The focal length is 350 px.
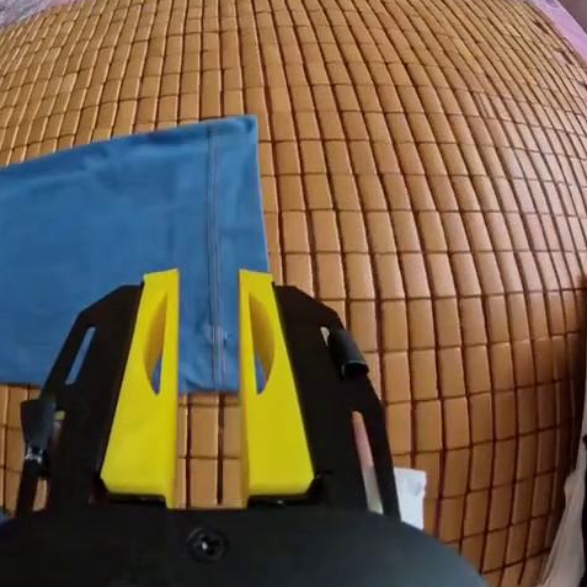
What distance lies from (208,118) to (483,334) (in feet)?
0.975

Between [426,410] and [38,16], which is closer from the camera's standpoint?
[426,410]

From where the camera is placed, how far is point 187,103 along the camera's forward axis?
294mm

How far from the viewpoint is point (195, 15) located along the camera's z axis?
338 millimetres

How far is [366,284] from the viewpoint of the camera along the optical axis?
0.253 metres

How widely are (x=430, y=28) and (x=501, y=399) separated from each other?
0.426 meters

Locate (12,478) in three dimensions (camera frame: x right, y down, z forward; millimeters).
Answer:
(-211, 154, 189)

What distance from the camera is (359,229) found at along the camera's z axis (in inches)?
10.45

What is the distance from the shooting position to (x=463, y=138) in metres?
0.302

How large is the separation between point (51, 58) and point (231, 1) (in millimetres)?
256

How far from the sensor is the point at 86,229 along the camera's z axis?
0.249 m

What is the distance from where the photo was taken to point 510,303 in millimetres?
258

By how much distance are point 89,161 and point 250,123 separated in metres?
0.156

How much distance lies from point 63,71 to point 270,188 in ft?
1.052

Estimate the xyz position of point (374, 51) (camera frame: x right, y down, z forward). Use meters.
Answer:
(0.104, -0.263, 0.329)

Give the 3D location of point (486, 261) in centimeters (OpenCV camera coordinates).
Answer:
(16.0, -2.4, 26.6)

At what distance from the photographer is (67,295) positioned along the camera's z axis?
0.232 m

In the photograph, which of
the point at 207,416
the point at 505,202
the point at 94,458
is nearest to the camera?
the point at 94,458

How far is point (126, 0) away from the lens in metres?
0.353

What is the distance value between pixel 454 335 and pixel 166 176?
0.262m

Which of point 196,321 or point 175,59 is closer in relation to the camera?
point 196,321

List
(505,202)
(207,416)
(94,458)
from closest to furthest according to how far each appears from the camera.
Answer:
(94,458), (207,416), (505,202)

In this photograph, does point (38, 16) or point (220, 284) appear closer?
point (220, 284)
